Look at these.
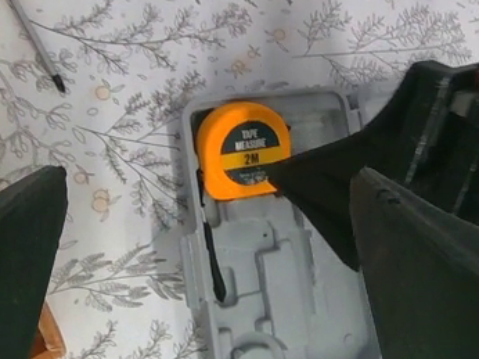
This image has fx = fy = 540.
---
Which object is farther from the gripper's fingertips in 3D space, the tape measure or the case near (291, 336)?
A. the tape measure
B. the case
B
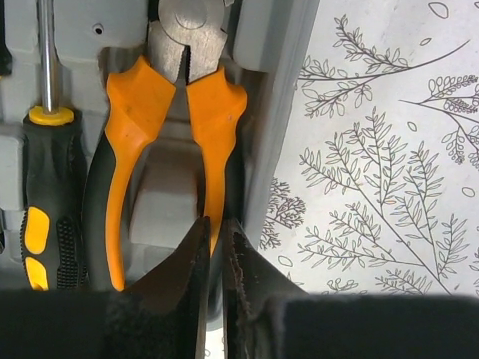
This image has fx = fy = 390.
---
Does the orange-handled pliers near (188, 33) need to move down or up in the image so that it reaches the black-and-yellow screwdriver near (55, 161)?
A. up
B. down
B
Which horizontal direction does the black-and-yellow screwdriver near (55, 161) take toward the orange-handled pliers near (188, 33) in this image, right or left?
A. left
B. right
B
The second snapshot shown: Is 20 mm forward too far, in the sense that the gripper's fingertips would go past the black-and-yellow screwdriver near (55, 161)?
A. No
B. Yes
B
